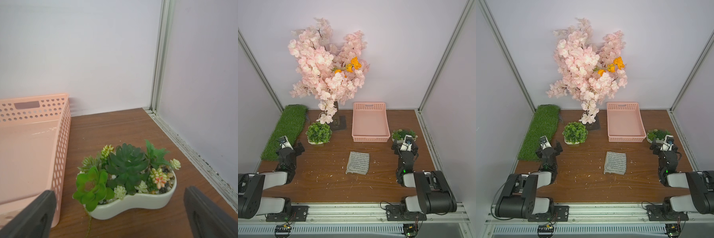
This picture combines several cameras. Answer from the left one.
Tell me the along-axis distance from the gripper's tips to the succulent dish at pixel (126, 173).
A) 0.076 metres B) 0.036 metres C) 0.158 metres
A
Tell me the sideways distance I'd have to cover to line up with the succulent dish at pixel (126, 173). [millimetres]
20 millimetres to the right.
